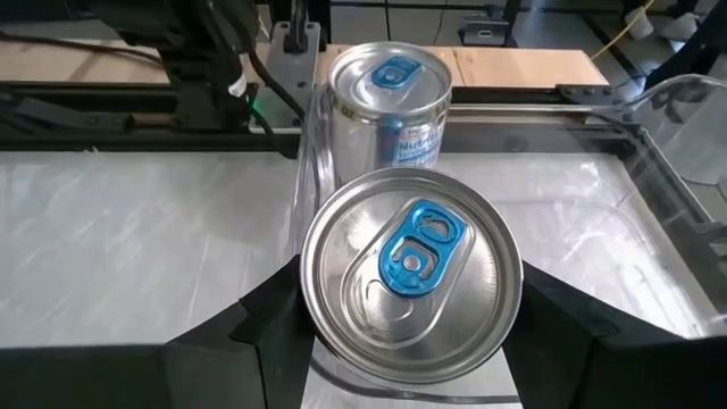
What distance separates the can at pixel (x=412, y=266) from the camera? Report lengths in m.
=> Maybe 0.090 meters.
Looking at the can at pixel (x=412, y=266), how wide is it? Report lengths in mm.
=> Just about 52 millimeters.
